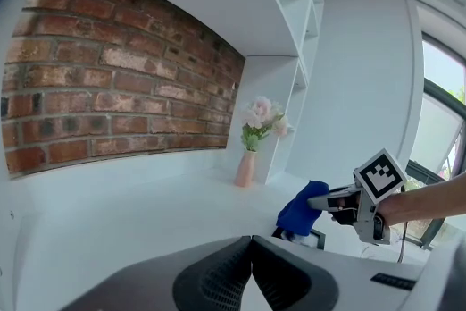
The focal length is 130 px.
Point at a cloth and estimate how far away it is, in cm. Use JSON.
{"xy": [301, 209], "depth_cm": 29.5}
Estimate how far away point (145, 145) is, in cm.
36.5
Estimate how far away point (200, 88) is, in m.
0.464
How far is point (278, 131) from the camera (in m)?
0.335
